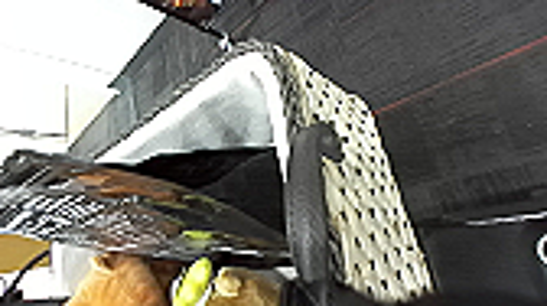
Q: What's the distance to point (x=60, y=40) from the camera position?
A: about 166.1 cm
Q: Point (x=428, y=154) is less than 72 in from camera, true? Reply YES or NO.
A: YES
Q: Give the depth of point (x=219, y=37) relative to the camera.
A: about 123.5 cm
